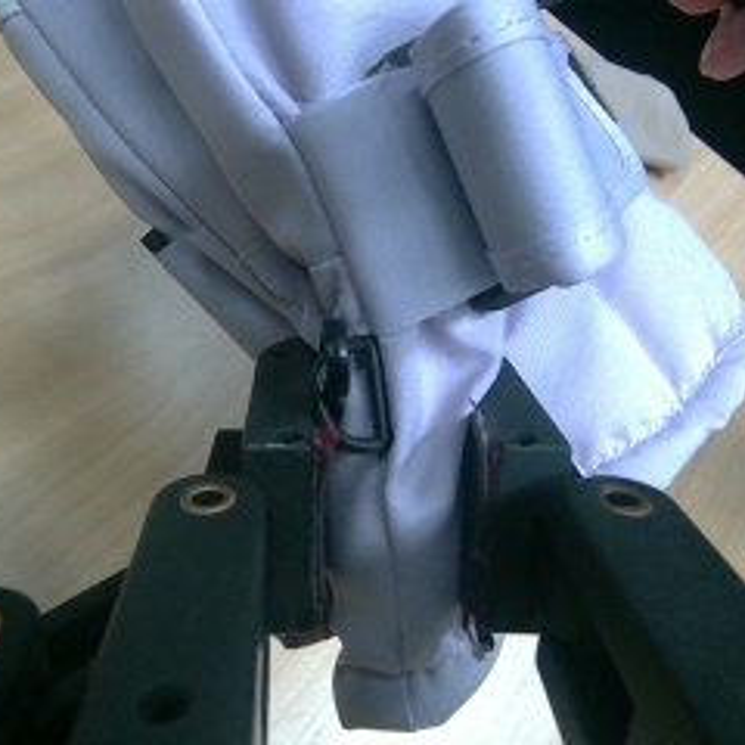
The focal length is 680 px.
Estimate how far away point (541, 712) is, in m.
0.230
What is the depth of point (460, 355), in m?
0.088
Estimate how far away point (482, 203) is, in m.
0.072
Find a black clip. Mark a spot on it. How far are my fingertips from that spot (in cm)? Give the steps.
Where the fingertips would meet: at (371, 417), depth ≈ 11.4 cm
Black clip: at (349, 352), depth ≈ 8.4 cm
Forward = object depth - fingertip depth = 8.4 - 11.4 = -3.0 cm
Right of the fingertips ≈ -0.5 cm
Down from the fingertips ≈ -1.0 cm
Distance = √(forward² + right² + down²) = √((-3.0)² + (-0.5)² + (-1.0)²) = 3.2 cm
